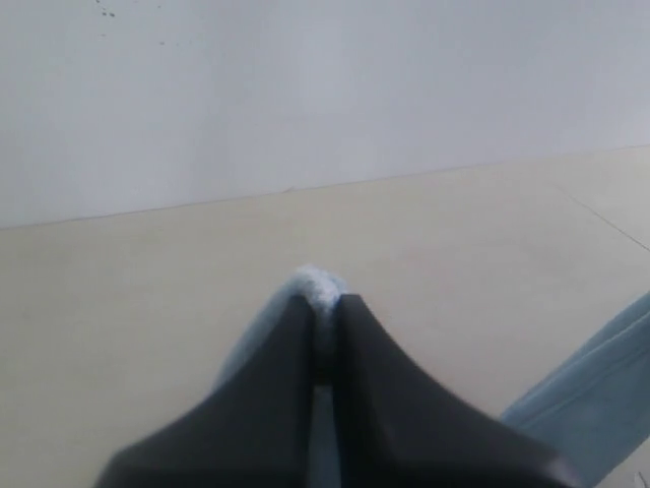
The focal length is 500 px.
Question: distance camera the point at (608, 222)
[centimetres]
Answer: 98.9 centimetres

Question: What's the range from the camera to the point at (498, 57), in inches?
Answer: 37.5 inches

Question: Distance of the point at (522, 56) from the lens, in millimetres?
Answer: 974 millimetres

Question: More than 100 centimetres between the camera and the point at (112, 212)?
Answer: no

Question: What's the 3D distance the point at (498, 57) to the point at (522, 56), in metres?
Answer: 0.059 metres

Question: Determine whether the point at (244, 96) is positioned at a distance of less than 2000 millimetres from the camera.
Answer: yes

